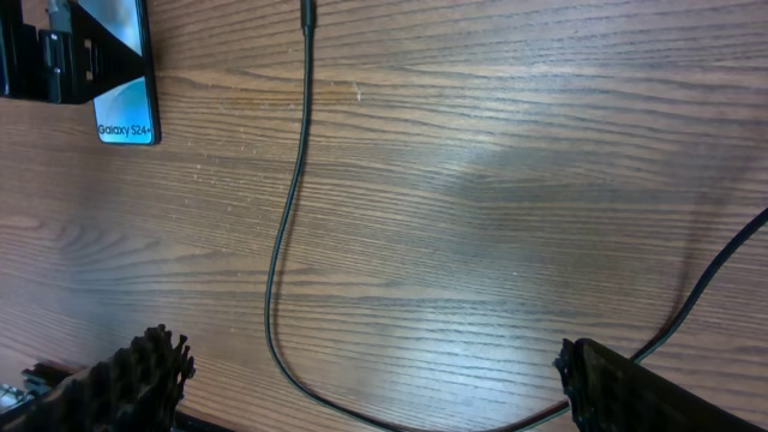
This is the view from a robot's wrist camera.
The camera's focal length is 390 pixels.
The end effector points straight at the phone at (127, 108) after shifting 235 millimeters left and 12 millimeters up.
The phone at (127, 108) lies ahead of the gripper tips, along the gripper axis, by 292 millimeters.
